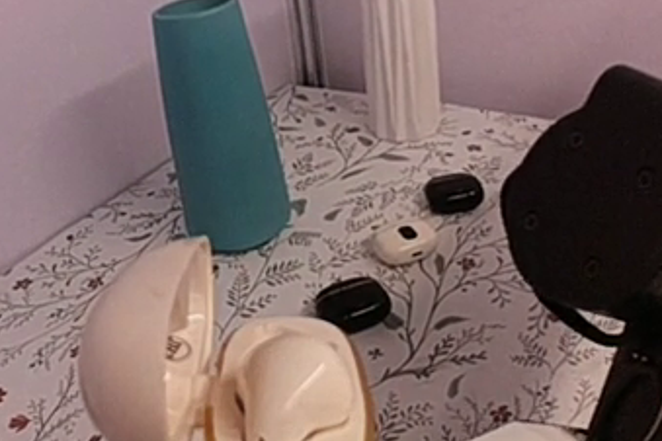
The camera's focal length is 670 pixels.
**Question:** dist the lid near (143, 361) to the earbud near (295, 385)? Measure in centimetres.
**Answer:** approx. 1.9 cm

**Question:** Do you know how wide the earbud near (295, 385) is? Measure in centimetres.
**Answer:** approx. 1.4 cm

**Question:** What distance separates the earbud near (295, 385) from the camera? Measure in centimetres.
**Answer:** approx. 7.8 cm

